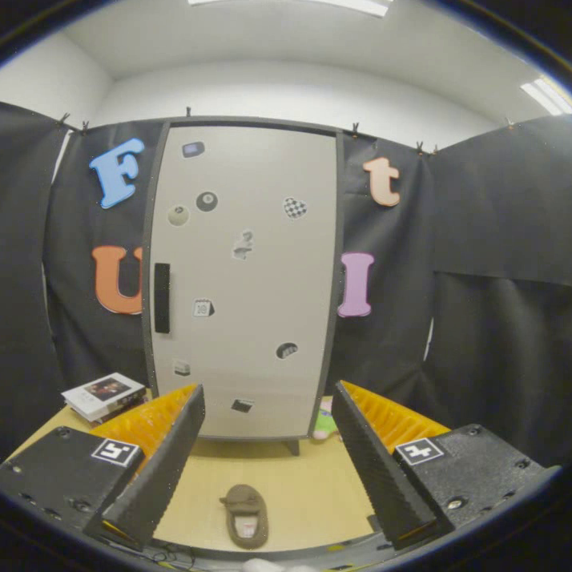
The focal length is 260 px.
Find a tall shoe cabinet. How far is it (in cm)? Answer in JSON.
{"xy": [243, 284], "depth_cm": 45.8}
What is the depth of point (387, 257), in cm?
107.0
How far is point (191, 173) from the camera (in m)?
0.427
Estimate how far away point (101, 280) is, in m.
0.930
